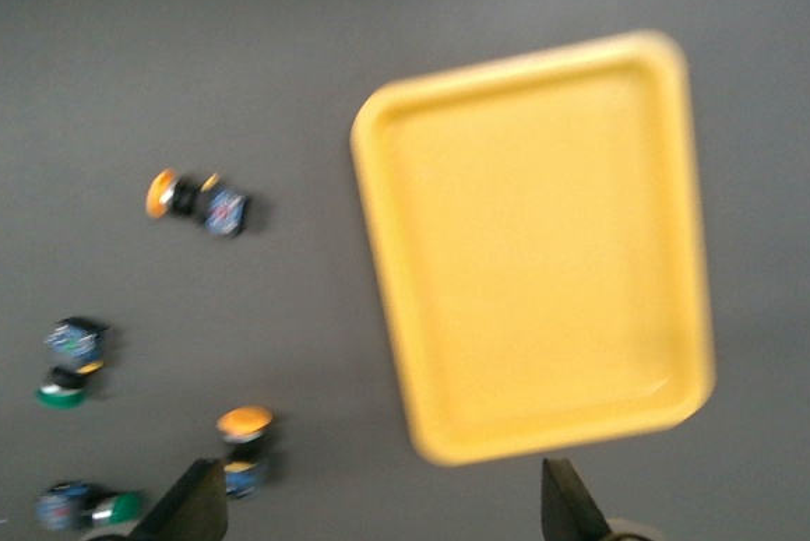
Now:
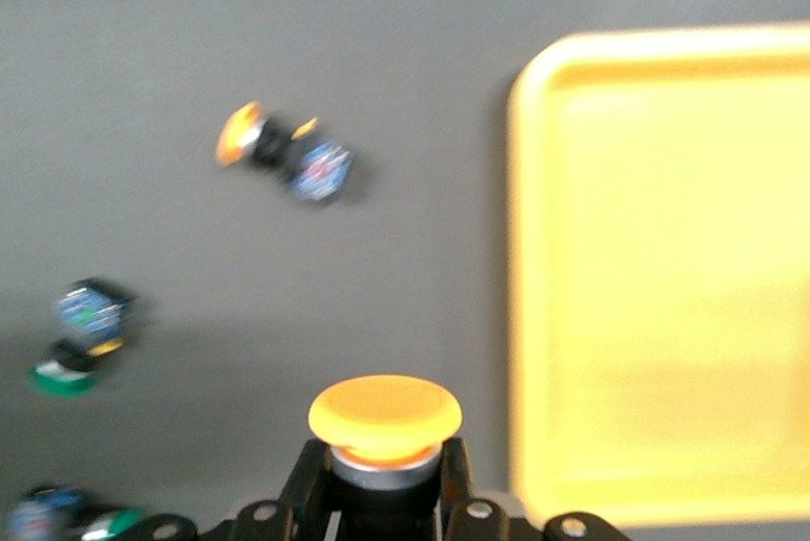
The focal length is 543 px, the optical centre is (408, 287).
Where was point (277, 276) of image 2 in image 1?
[209, 295]
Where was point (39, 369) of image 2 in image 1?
[43, 390]
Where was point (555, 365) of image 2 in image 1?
[435, 335]
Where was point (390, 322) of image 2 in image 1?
[301, 319]
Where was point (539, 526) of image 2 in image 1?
[447, 465]
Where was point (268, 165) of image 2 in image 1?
[186, 213]
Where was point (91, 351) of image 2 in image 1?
[79, 371]
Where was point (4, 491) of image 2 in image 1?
[31, 490]
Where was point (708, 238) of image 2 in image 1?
[536, 219]
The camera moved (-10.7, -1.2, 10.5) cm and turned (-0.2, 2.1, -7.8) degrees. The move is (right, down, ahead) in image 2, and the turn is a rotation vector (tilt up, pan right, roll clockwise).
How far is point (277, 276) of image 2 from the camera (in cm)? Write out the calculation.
Match in image 1: (209, 295)
Lens distortion: small
Without the rotation = (209, 295) rotated by (0.2, -2.1, 7.8) degrees = (187, 264)
Disparity in x = 187 - 277 = -90 px
Pixels from centre = 187 - 408 = -221 px
Depth = (focal length * move right - pixels from centre * move ahead) / disparity = (543 * (-10.7) - (-221) * 10.5) / (-90) = (-5810.1 - (-2320.5)) / (-90) = -3489.6 / (-90) = 38.8 cm
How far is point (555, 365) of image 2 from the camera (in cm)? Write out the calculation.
Match in image 1: (435, 335)
Lens distortion: small
Without the rotation = (435, 335) rotated by (0.2, -2.1, 7.8) degrees = (409, 335)
Disparity in x = 409 - 555 = -146 px
Pixels from centre = 409 - 408 = 1 px
Depth = (focal length * move right - pixels from centre * move ahead) / disparity = (543 * (-10.7) - 1 * 10.5) / (-146) = (-5810.1 - 10.5) / (-146) = -5820.6 / (-146) = 39.9 cm
